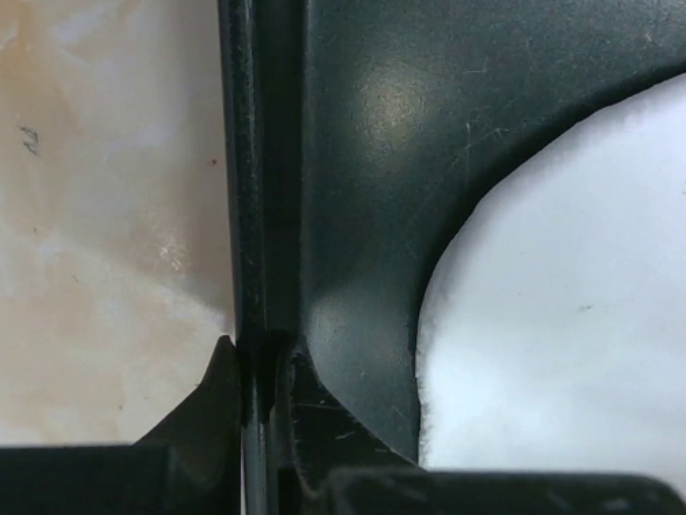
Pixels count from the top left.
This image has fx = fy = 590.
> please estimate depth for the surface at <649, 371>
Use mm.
164 mm
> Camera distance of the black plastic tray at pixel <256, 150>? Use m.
0.128 m
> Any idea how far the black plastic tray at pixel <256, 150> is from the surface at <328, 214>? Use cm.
2.3 cm
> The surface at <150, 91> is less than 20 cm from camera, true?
yep
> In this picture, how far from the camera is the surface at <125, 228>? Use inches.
5.4 in
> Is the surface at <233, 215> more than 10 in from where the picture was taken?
nope
